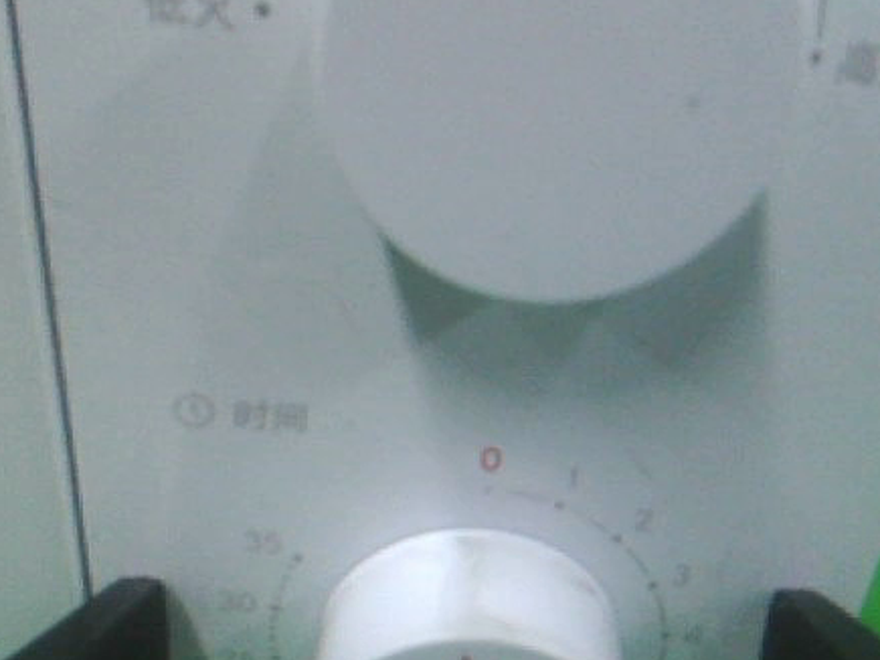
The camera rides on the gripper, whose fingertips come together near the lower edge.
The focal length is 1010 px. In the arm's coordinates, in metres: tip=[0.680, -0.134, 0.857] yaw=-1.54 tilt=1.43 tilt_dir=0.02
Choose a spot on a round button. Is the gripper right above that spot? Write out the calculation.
Round button: at (551, 116)
Spot straight below the gripper: (475, 653)
Gap right in the picture ≈ -0.002 m
Gap up in the picture ≈ -0.014 m (measured parallel to the ground, though from here the point appears above the landing spot)
Picture right, in the arm's axes = (cos(yaw), sin(yaw)) = (cos(-1.54), sin(-1.54)) = (0.031, -1.000)
Picture up, in the arm's axes = (-sin(yaw), cos(yaw)) = (1.000, 0.031)
Move = gap right × picture right + gap up × picture up = -0.002 × (0.031, -1.000) + (-0.014) × (1.000, 0.031) = (-0.014, 0.002) m
Goal = tip + move = (0.680, -0.134) + (-0.014, 0.002) = (0.666, -0.132) m
Length of the move = √((-0.014)² + 0.002²) = 0.014 m
Lined up (within 0.02 m)? 0.014 < 0.02, so yes
